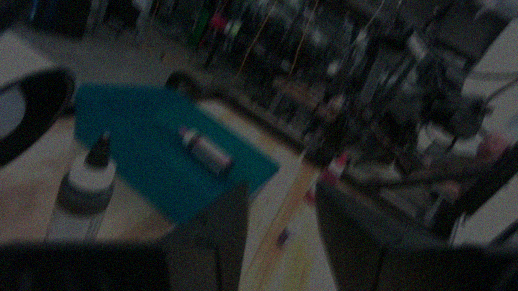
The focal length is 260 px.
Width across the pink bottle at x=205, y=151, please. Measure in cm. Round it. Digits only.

3

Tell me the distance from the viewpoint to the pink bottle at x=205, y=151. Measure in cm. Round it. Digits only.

43

